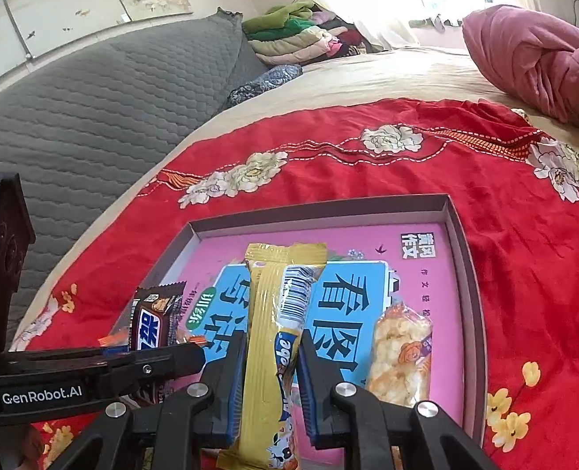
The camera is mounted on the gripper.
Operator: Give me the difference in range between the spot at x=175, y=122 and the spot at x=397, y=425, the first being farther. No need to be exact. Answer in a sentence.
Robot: Depth difference is 87 centimetres.
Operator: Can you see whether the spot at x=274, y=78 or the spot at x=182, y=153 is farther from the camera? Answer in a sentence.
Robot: My answer is the spot at x=274, y=78.
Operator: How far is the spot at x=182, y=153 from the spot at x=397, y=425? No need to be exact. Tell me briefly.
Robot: Roughly 77 centimetres.
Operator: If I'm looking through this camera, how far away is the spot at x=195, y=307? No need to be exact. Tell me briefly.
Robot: Roughly 25 centimetres.
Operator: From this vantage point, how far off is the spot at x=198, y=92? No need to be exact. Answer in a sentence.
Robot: Its depth is about 104 centimetres.
